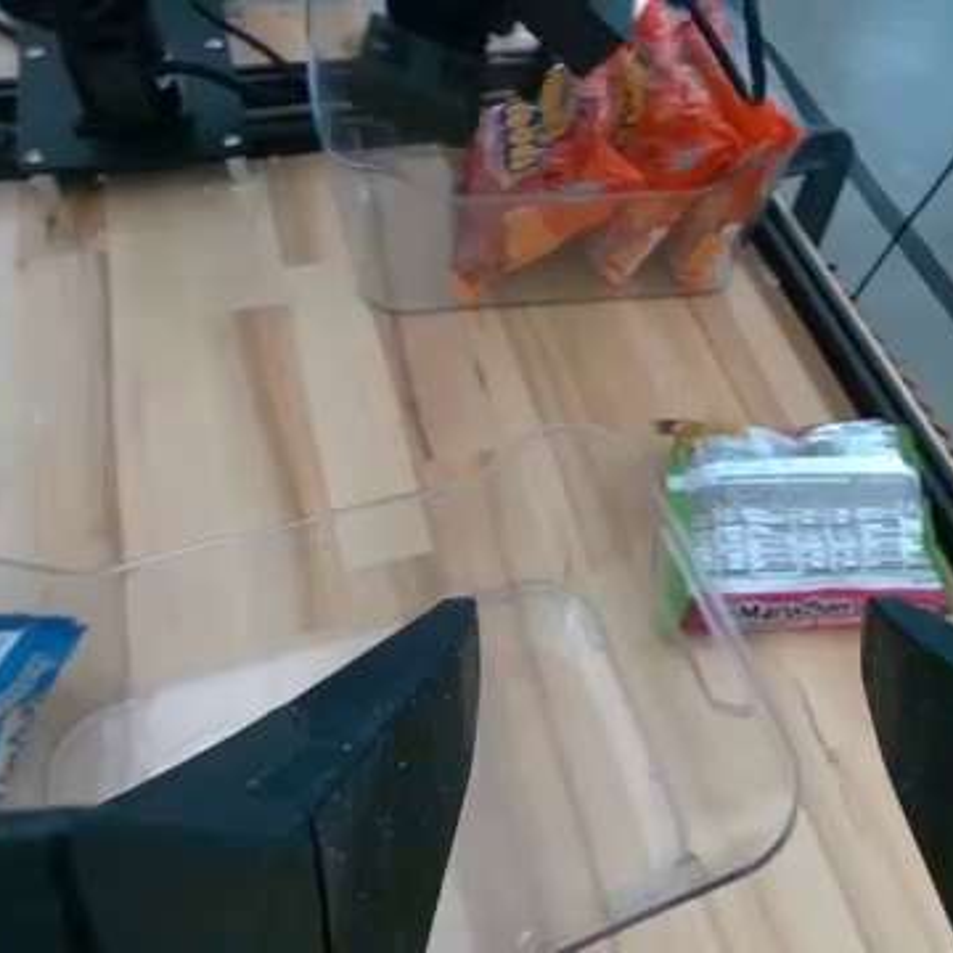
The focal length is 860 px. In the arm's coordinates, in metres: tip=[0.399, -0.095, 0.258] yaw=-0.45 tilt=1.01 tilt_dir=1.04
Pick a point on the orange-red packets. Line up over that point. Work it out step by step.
Orange-red packets: pixel (596, 144)
Going straight down, the gripper lands: below the picture
Offset right in the picture ≈ 0.009 m
Offset up in the picture ≈ 0.377 m
Picture right, in the arm's axes = (cos(yaw), sin(yaw)) = (cos(-0.45), sin(-0.45)) = (0.900, -0.435)
Picture up, in the arm's axes = (-sin(yaw), cos(yaw)) = (0.435, 0.900)
Move = offset right × picture right + offset up × picture up = 0.009 × (0.900, -0.435) + 0.377 × (0.435, 0.900) = (0.172, 0.335) m
New position = tip + move = (0.399, -0.095) + (0.172, 0.335) = (0.571, 0.240) m
Length of the move = √(0.172² + 0.335²) = 0.377 m
Lined up already (within 0.02 m)? 0.377 ≥ 0.02, so no
